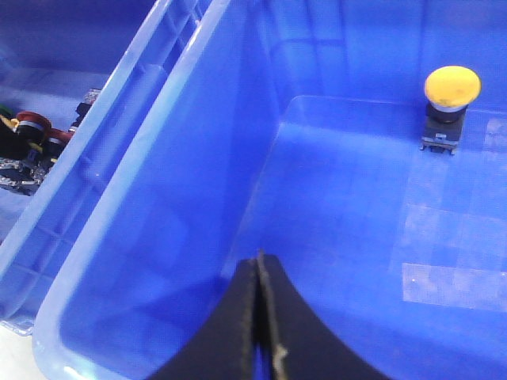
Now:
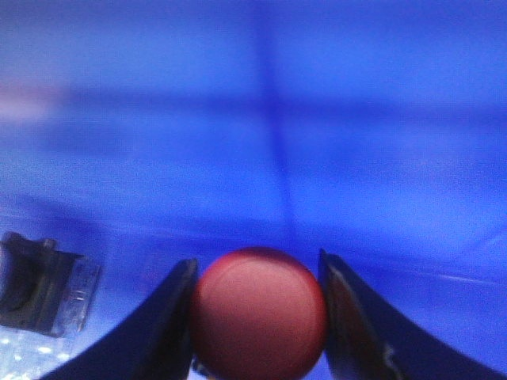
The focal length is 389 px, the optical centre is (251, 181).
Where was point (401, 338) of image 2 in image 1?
on the gripper
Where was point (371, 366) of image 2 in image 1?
on the gripper
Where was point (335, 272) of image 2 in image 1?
on the gripper
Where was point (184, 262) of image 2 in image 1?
on the gripper
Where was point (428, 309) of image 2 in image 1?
out of view
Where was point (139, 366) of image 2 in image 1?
on the gripper
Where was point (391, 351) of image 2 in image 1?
on the gripper
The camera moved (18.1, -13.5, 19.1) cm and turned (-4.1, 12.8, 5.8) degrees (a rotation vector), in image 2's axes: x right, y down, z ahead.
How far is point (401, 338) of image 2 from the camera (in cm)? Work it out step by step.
Match in image 1: it moves with the camera, so can't triangulate
Estimated depth: about 7.2 cm
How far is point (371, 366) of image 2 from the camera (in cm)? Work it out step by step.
Match in image 1: it moves with the camera, so can't triangulate
Estimated depth: about 6.9 cm
